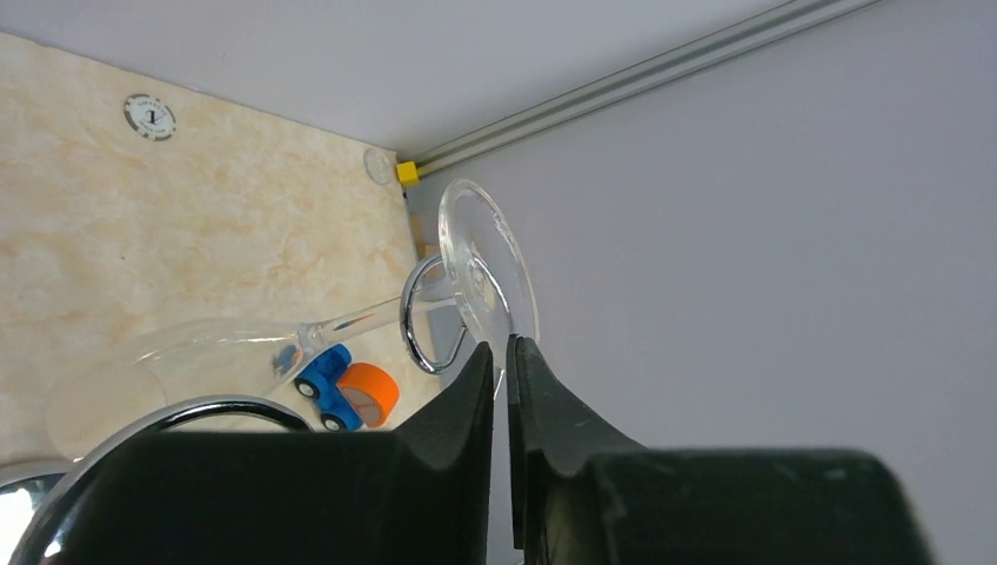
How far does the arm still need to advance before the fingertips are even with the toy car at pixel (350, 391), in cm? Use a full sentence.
Measured along the approach axis, the fingertips are short of the toy car at pixel (350, 391) by 15.9 cm.
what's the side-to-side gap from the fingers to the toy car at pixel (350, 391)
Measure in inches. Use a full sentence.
Laterally, the toy car at pixel (350, 391) lies away from the gripper tips by 6.0 in left.
